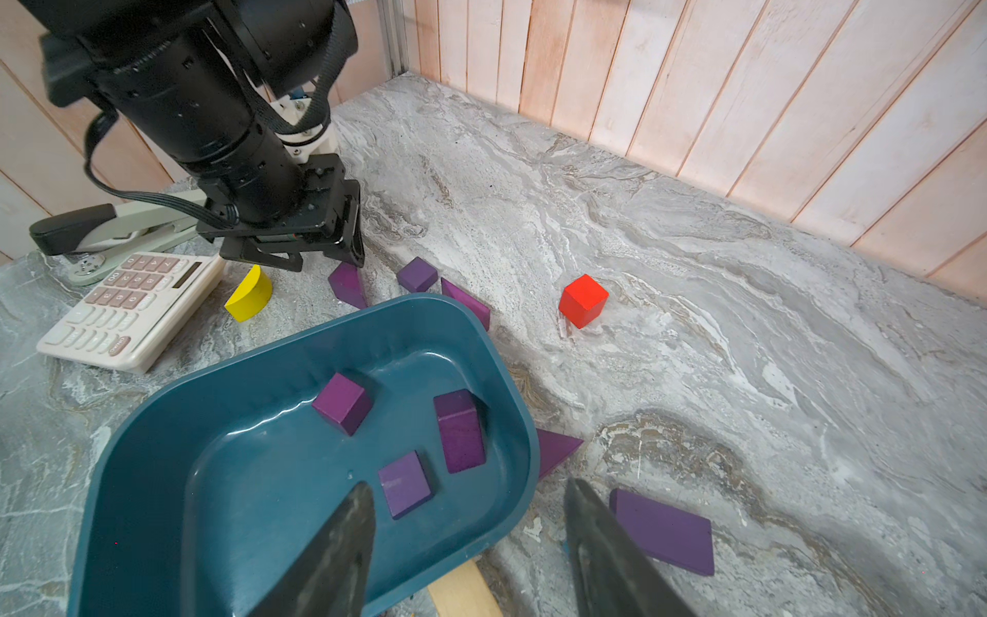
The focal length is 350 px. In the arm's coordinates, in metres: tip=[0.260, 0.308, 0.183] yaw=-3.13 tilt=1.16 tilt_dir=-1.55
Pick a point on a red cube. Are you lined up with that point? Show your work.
Red cube: pixel (584, 296)
Going straight down, the gripper lands at: (478, 551)
Error right in the image ≈ 0.097 m
Error up in the image ≈ 0.187 m
Image right, in the arm's axes = (cos(yaw), sin(yaw)) = (cos(-3.13), sin(-3.13)) = (-1.000, -0.012)
Image up, in the arm's axes = (-sin(yaw), cos(yaw)) = (0.012, -1.000)
Move = error right · image right + error up · image up = 0.097 · (-1.000, -0.012) + 0.187 · (0.012, -1.000) = (-0.095, -0.188) m
Target = tip + move = (0.260, 0.308) + (-0.095, -0.188) = (0.165, 0.120) m
Distance to move = √((-0.095)² + (-0.188)²) = 0.211 m
Lined up (within 0.02 m)? 0.211 ≥ 0.02, so no
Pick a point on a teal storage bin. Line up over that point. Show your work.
Teal storage bin: pixel (224, 472)
Going straight down, the gripper lands at: (478, 551)
Error right in the image ≈ -0.193 m
Error up in the image ≈ 0.052 m
Image right, in the arm's axes = (cos(yaw), sin(yaw)) = (cos(-3.13), sin(-3.13)) = (-1.000, -0.012)
Image up, in the arm's axes = (-sin(yaw), cos(yaw)) = (0.012, -1.000)
Move = error right · image right + error up · image up = -0.193 · (-1.000, -0.012) + 0.052 · (0.012, -1.000) = (0.194, -0.050) m
Target = tip + move = (0.260, 0.308) + (0.194, -0.050) = (0.454, 0.258) m
Distance to move = √(0.194² + (-0.050)²) = 0.200 m
Lined up already (within 0.02 m)? 0.200 ≥ 0.02, so no
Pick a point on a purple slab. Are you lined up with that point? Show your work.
Purple slab: pixel (402, 476)
Going straight down, the gripper lands at: (478, 551)
Error right in the image ≈ -0.054 m
Error up in the image ≈ 0.046 m
Image right, in the arm's axes = (cos(yaw), sin(yaw)) = (cos(-3.13), sin(-3.13)) = (-1.000, -0.012)
Image up, in the arm's axes = (-sin(yaw), cos(yaw)) = (0.012, -1.000)
Move = error right · image right + error up · image up = -0.054 · (-1.000, -0.012) + 0.046 · (0.012, -1.000) = (0.055, -0.045) m
Target = tip + move = (0.260, 0.308) + (0.055, -0.045) = (0.315, 0.263) m
Distance to move = √(0.055² + (-0.045)²) = 0.071 m
Lined up (within 0.02 m)? 0.071 ≥ 0.02, so no
